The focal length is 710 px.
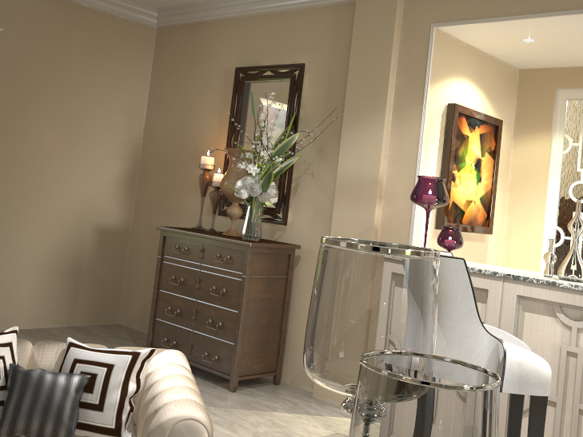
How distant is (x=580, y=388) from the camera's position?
2766 mm

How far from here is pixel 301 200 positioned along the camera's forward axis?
4252mm

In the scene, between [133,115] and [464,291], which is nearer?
[464,291]

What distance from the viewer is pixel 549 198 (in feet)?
14.4

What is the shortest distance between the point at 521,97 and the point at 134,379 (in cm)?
337

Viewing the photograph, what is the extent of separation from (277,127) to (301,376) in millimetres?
1497

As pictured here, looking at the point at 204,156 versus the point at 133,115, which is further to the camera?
the point at 133,115

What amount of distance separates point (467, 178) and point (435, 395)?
3.10m

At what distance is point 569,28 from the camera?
3500mm

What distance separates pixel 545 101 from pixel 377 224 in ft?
4.79

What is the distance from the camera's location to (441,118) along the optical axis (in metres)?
3.86

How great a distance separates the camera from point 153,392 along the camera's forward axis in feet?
6.28

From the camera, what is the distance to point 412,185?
3763 millimetres

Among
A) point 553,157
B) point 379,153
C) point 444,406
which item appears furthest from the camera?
point 553,157

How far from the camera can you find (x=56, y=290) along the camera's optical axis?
4.91 m

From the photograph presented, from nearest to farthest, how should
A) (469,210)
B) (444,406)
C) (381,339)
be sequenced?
(444,406), (381,339), (469,210)

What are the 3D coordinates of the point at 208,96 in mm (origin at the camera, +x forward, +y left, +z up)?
(4853, 578, 849)

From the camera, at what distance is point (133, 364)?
2.02 meters

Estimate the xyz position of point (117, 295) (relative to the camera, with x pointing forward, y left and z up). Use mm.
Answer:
(5310, 1295, -576)

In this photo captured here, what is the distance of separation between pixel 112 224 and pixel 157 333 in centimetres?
118

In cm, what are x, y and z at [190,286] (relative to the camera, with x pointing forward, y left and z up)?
(419, 59, -40)

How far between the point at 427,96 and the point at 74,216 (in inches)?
104

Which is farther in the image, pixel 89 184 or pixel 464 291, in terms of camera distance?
pixel 89 184
